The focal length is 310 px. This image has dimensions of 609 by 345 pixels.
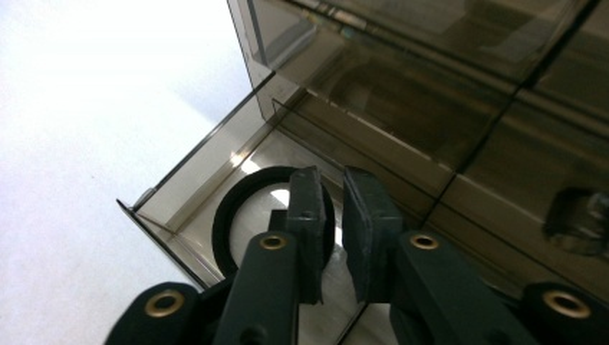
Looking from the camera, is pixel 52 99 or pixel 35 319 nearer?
pixel 35 319

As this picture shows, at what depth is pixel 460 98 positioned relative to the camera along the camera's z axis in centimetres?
6.7

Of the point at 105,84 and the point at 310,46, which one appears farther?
the point at 105,84

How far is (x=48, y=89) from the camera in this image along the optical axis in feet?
0.564

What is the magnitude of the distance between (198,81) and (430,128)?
128 mm

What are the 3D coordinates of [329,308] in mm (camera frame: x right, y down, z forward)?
(9, 47, 107)

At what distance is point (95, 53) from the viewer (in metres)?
0.183

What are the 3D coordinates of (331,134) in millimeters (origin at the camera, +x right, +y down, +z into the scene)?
(11, -15, 126)

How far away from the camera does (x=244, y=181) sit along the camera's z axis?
0.110 metres

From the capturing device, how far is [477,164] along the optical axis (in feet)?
0.257

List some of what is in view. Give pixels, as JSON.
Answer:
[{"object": "black ring", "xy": [240, 209]}]

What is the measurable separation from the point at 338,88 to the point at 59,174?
0.447 ft

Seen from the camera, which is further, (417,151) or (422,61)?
(417,151)

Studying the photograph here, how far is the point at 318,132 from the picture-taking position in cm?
13.9

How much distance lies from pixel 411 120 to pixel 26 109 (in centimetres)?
19.7

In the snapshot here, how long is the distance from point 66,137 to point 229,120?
10.2 cm

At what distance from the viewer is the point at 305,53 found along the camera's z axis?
0.299ft

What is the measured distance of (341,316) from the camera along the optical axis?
4.15 inches
